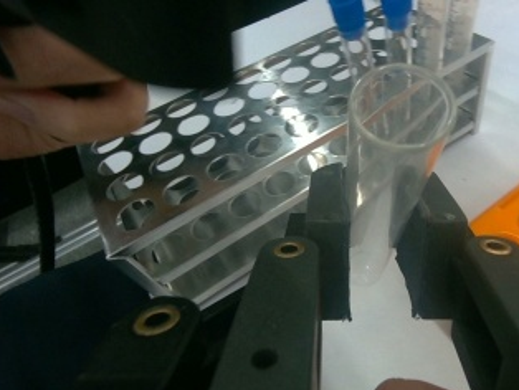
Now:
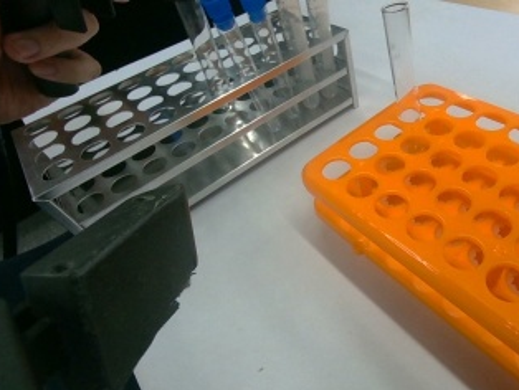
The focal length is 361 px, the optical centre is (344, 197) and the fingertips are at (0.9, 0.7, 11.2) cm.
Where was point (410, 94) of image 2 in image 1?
out of view
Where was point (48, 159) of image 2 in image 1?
[124, 192]
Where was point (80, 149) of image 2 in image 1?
[162, 185]
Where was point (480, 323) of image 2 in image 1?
out of view
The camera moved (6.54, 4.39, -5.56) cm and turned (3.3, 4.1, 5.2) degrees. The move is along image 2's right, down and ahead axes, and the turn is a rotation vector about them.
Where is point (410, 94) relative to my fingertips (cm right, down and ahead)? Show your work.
In image 1: out of view, so can't triangulate
Depth by eye ≈ 24.4 cm
Right of the camera = (x - centre x) × depth / focal length = (410 - 344) × 24.4 / 361 = 4.5 cm
Down from the camera = (y - centre y) × depth / focal length = (94 - 197) × 24.4 / 361 = -7.0 cm
Offset = (right, down, depth) - fingertips = (4.5, -7.0, 24.4) - (0.9, 0.7, 11.2) = (3.6, -7.7, 13.2) cm
Between the fingers? no
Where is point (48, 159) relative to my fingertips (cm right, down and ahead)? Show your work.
In image 1: (124, 192)
Lens distortion: small
Without the rotation = (124, 192) rotated by (-3.3, -4.1, -5.2) degrees = (88, 235)
Parallax in y = 235 - 159 = 76 px
Pixels from centre = 235 - 197 = 38 px
Depth = (focal length × move down - pixels from centre × move ahead) / parallax = (361 × 4.39 - 38 × (-5.56)) / 76 = (1584.79 - (-211.28)) / 76 = 1796.07 / 76 = 23.6 cm
Right of the camera ≈ -19.6 cm
Down from the camera ≈ -2.6 cm
Offset = (right, down, depth) - fingertips = (-19.6, -2.6, 23.6) - (0.9, 0.7, 11.2) = (-20.5, -3.3, 12.4) cm
Between the fingers? no
